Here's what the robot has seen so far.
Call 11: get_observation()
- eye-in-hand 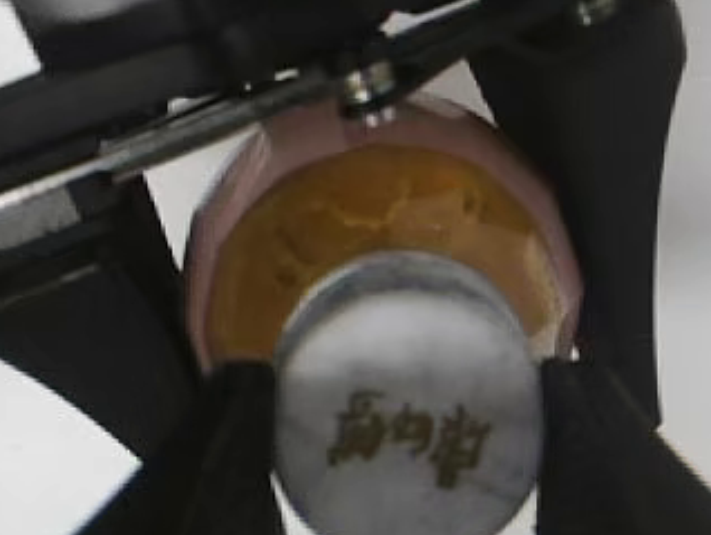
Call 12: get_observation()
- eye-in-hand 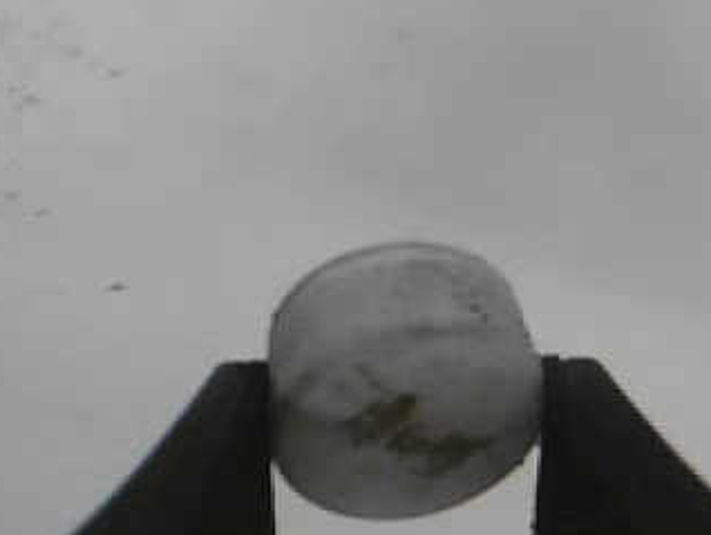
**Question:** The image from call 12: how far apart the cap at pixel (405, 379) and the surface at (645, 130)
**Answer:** Approximately 227 millimeters.

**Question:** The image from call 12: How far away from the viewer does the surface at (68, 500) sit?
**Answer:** Its depth is about 350 millimeters.

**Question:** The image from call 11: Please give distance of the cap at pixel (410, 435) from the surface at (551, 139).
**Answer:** It's about 66 millimeters.

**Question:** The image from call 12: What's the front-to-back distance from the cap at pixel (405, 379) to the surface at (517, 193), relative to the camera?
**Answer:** 209 millimeters, approximately.

